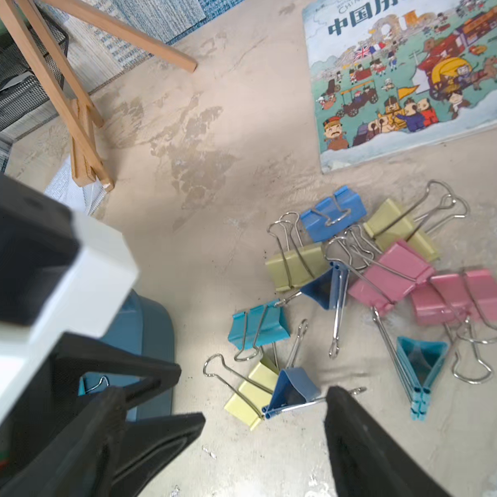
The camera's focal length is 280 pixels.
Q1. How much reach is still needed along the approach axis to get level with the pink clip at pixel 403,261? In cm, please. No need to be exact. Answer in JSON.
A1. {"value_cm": 11}

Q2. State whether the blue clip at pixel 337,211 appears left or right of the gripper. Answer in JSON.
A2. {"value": "right"}

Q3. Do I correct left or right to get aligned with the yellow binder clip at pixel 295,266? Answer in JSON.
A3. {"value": "right"}

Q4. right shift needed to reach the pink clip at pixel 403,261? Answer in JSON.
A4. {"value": true}

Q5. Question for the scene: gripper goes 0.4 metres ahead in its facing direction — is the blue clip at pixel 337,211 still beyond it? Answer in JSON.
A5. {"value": false}

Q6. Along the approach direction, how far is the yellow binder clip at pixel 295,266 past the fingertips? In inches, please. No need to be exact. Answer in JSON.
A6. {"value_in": 6}

